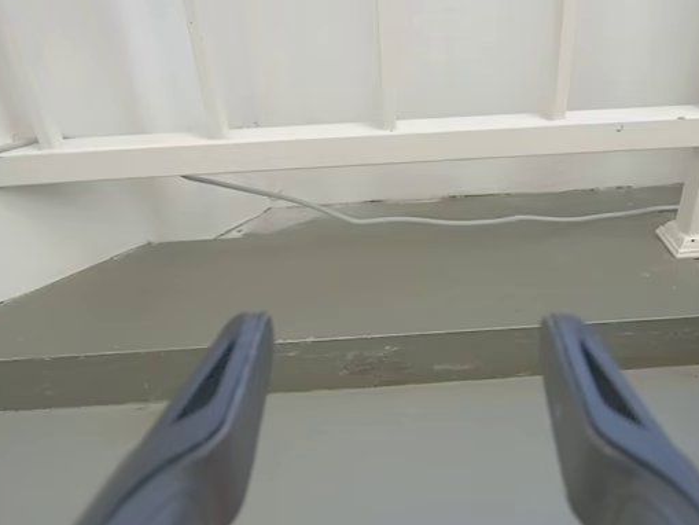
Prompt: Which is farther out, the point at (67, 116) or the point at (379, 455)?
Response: the point at (67, 116)

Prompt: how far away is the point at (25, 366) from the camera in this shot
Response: 75.0 centimetres

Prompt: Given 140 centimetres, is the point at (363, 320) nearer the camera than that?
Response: yes

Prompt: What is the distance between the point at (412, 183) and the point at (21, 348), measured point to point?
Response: 58.2 centimetres

